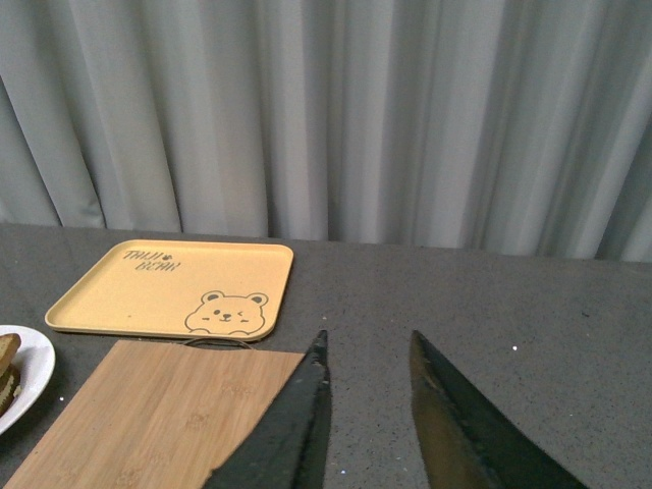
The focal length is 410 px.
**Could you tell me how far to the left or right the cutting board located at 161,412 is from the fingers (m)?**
left 0.17

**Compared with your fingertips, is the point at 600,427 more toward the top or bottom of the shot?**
bottom

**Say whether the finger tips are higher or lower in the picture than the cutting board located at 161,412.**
higher

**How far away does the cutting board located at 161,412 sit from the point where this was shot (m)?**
0.40

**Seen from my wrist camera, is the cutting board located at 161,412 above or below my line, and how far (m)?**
down 0.27

